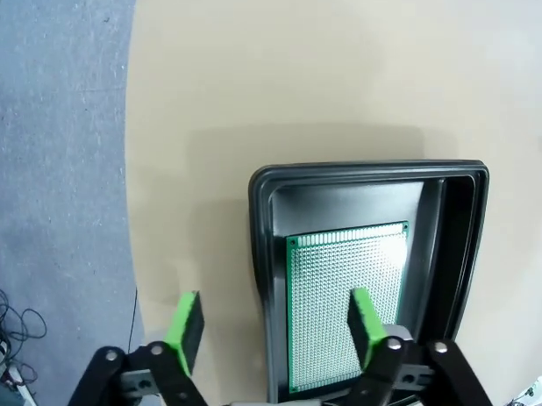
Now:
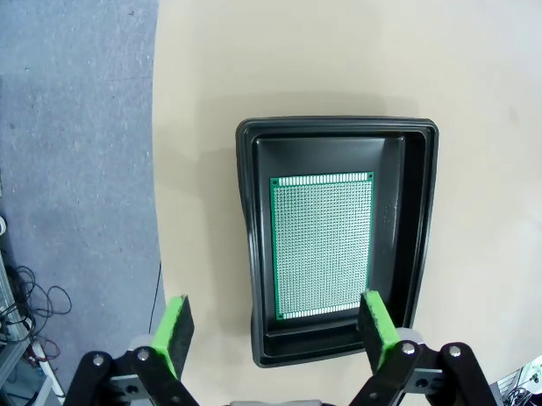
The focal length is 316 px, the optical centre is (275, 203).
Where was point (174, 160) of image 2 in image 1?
[158, 216]
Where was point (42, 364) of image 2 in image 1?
[20, 388]
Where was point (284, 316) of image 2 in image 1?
[298, 389]
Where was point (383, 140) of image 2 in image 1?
[421, 185]
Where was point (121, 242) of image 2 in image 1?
[95, 264]
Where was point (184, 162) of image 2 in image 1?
[171, 218]
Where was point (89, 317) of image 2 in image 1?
[65, 341]
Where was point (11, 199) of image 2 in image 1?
out of view
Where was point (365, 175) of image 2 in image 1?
[399, 227]
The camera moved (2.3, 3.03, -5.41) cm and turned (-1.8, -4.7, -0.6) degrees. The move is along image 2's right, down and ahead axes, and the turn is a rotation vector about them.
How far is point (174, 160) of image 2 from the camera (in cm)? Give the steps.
Same point in image 1: (158, 216)
Lens distortion: too large to triangulate
Depth ≈ 20.9 cm
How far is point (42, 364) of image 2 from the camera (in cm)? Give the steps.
Same point in image 1: (20, 388)
Lens distortion: too large to triangulate
Depth ≈ 115.8 cm
